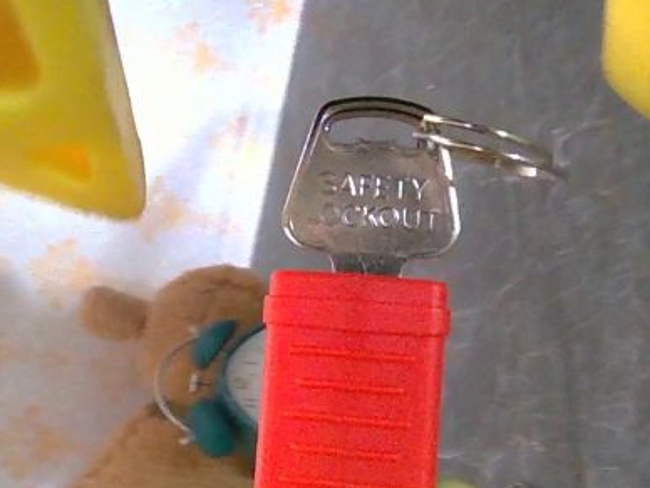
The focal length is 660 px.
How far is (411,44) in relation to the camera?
43.9 centimetres

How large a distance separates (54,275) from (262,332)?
247mm

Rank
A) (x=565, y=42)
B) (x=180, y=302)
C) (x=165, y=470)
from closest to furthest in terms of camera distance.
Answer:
1. (x=565, y=42)
2. (x=165, y=470)
3. (x=180, y=302)

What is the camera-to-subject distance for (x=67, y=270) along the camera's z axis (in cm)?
55.3

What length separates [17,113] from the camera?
2.06 inches

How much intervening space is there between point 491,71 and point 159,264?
34.8 cm

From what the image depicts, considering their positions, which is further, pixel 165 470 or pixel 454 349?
pixel 165 470

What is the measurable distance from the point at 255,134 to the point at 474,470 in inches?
16.39

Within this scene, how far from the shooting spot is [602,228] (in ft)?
0.860

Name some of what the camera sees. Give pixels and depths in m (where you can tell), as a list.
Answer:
- red padlock (347, 433): 0.070 m
- wire ring (486, 148)
- key (371, 198): 0.085 m

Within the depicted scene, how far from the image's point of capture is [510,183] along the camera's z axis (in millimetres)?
318

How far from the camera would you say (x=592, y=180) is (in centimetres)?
27.3

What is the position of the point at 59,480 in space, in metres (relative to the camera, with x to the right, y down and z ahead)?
(-0.223, 0.198, 0.543)

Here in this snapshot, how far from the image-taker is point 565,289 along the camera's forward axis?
272 mm

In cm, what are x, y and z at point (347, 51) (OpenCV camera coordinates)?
(1.8, -15.1, 52.8)

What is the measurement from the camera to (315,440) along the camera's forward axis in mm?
70

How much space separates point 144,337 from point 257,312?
0.086 meters

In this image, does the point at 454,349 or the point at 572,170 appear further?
the point at 454,349
